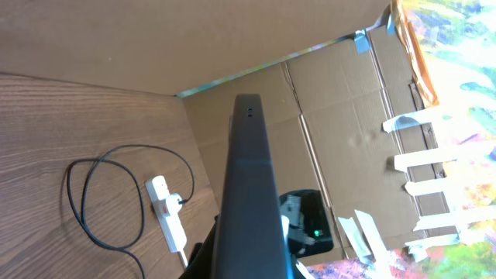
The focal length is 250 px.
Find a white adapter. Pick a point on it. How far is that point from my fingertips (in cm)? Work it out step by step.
Where the fingertips would meet: at (246, 228), depth ≈ 9.5 cm
White adapter: at (167, 206), depth ≈ 63.6 cm
Forward = object depth − fingertip depth = 63.6 − 9.5 = 54.1 cm
Right of the fingertips ≈ -20.4 cm
Down from the fingertips ≈ 13.5 cm
Straight-line distance = √(forward² + right² + down²) = √(54.1² + (-20.4)² + 13.5²) = 59.4 cm
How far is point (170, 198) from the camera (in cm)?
65.4
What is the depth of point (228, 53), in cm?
69.0
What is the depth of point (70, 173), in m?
0.462
